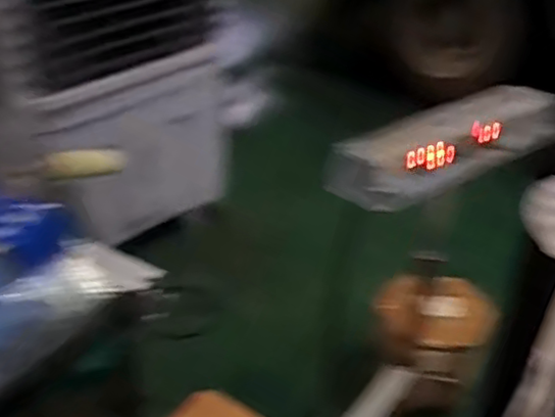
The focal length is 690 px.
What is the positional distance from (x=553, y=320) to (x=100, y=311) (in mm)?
701

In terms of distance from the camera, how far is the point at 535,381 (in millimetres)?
1110

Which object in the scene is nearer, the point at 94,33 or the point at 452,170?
the point at 452,170

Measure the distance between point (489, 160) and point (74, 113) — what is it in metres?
1.207

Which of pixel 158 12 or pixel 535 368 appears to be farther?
pixel 158 12

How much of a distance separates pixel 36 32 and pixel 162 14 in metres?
0.480

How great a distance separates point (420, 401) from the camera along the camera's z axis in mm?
1664

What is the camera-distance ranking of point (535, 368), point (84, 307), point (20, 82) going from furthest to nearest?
point (20, 82) > point (535, 368) > point (84, 307)

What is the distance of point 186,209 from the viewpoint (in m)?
2.194

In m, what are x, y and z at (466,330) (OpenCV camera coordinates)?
(0.488, 0.314, 1.732)

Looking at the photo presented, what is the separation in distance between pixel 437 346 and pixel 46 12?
3.822ft

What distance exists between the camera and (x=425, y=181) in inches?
27.42

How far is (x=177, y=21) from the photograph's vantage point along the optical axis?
199.2cm

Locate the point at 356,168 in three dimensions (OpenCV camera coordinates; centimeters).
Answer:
(7.8, -3.9, 67.6)

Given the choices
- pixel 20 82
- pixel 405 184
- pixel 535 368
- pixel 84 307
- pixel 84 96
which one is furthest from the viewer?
pixel 84 96

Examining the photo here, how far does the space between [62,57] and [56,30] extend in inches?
2.62

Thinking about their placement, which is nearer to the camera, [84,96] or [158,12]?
[84,96]

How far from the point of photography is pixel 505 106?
770mm

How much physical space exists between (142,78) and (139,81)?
1.2cm

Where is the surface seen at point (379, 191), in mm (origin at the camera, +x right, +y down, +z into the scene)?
(101, -17, 682)

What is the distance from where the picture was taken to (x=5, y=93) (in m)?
1.526

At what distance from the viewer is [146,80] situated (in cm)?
191.5

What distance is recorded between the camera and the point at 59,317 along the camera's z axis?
0.752 m
